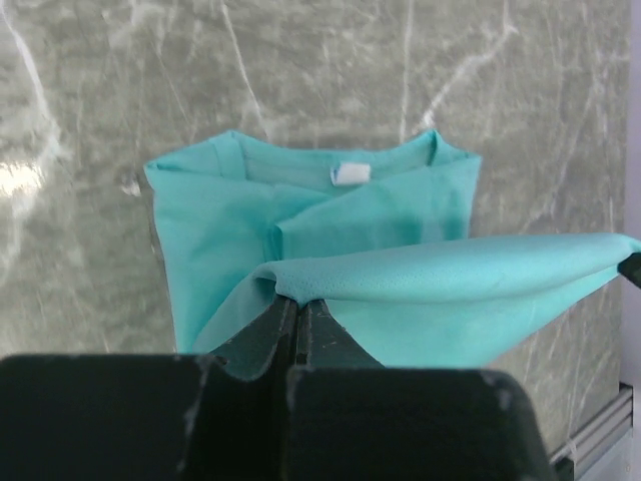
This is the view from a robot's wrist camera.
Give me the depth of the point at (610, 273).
~23.2 centimetres
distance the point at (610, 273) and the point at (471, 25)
~23.8 centimetres
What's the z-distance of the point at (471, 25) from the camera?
~33.9 centimetres
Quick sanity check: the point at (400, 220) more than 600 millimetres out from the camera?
Nope
